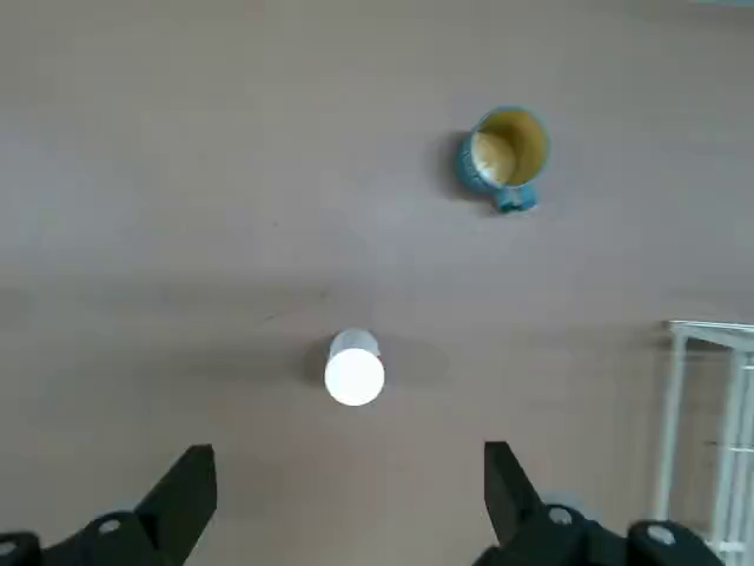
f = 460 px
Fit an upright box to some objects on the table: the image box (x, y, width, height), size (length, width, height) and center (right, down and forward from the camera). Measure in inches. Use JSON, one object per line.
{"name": "white cylindrical bottle", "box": [325, 328, 59, 78], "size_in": [2.4, 2.1, 5.1], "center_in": [-1.0, 3.2, 19.4]}
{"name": "blue mug", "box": [456, 106, 93, 106], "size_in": [3.8, 3.5, 3.5], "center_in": [5.1, -5.4, 19.8]}

